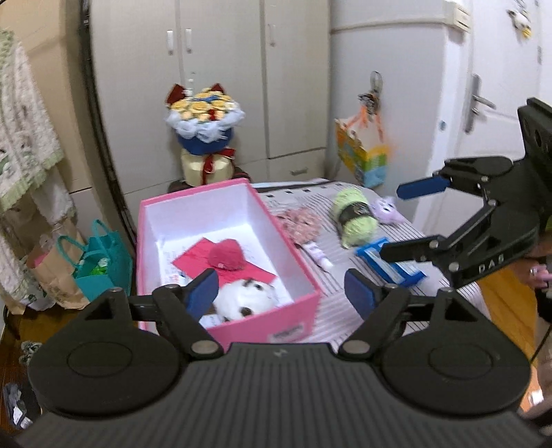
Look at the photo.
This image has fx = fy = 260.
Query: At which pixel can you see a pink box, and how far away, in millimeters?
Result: (304,276), 316 millimeters
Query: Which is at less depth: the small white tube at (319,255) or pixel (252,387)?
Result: pixel (252,387)
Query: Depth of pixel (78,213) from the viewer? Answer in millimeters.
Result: 1029 millimeters
